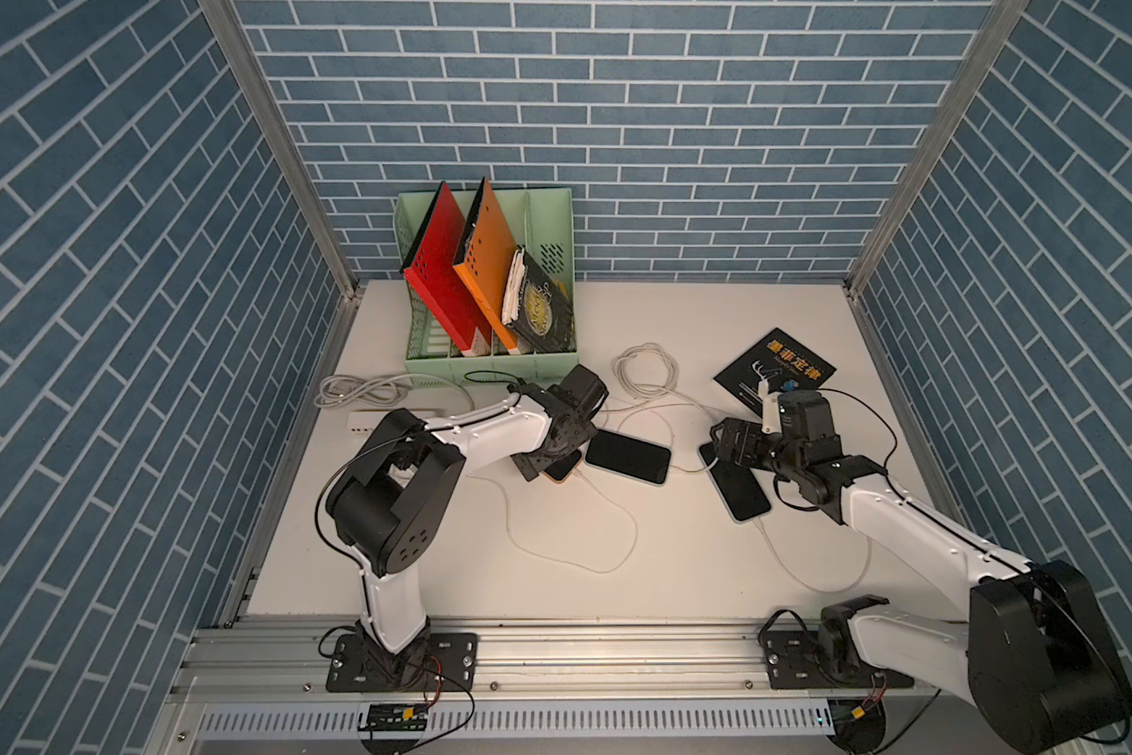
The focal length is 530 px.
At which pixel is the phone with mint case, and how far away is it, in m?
(639, 457), 0.951 m
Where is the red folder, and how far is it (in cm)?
(429, 262), 86.4 cm
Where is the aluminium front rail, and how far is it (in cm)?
(314, 666), 74.6 cm
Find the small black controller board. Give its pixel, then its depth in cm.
(412, 716), 73.2 cm
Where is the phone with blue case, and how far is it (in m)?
(738, 487), 0.916 m
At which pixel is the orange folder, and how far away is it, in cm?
(487, 251), 95.7 cm
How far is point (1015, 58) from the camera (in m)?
0.82
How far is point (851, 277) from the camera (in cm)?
126.0
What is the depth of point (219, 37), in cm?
82.3
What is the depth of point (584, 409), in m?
0.77
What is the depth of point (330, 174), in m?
1.05
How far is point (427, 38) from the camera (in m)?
0.85
